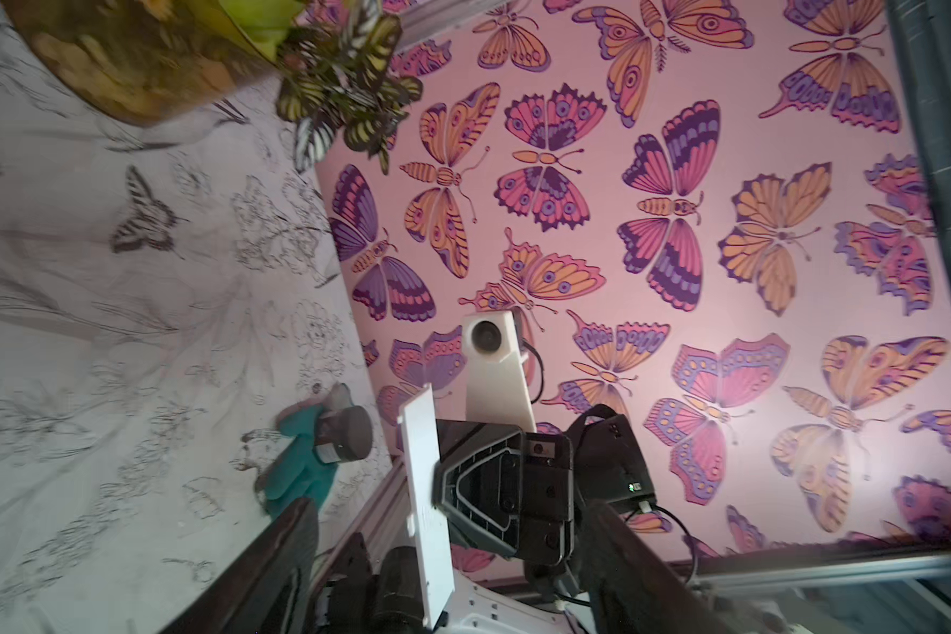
range to the thin white cover plate at (x=427, y=501) from gripper tips ... 2.9 in
the teal rubber glove at (x=300, y=462) left-right relation to gripper ... Left
forward distance from the fingertips along the gripper's pointing direction to the teal rubber glove at (x=300, y=462) ... 9.9 in
